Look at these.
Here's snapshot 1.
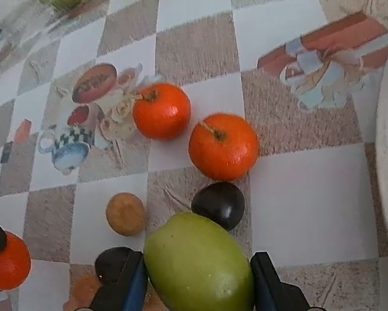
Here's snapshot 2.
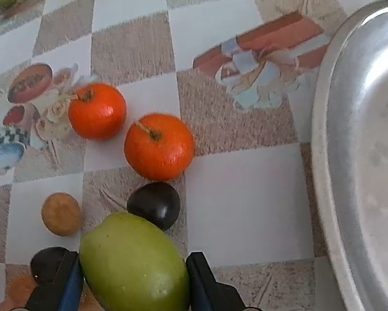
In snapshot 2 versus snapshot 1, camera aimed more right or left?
right
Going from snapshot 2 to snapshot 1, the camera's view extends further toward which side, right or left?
left
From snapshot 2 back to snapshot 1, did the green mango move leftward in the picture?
no
